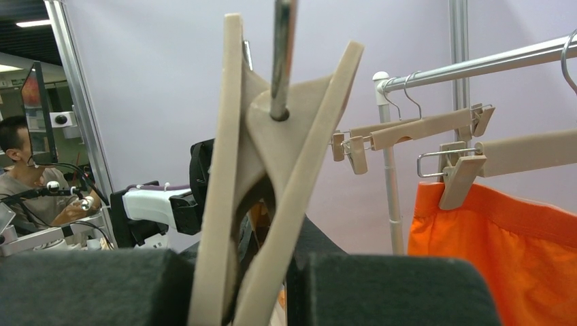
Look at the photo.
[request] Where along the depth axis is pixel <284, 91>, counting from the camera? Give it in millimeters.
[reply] The camera depth at pixel <284, 91> is 72 millimetres.
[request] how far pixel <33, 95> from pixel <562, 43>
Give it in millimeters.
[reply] In the real scene, pixel <33, 95> and pixel <562, 43> are separated by 876 millimetres, point to point.
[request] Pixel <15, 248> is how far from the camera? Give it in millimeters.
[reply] The photo places pixel <15, 248> at a depth of 679 millimetres.
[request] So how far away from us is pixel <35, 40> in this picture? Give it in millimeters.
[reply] The distance from the camera to pixel <35, 40> comes out to 3824 millimetres.
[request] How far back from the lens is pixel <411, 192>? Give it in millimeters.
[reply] Judging by eye, pixel <411, 192> is 891 millimetres from the camera.
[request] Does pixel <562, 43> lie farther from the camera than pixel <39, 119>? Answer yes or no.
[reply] no
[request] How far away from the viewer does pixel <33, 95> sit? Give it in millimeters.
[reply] Relative to the camera, pixel <33, 95> sits at a depth of 634 millimetres.
